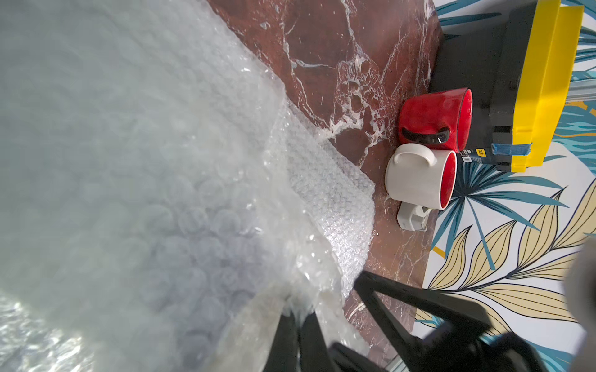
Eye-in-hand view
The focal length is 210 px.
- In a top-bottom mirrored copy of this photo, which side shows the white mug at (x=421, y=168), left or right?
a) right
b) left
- a)
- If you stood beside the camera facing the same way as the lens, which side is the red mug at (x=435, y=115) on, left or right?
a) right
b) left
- a)
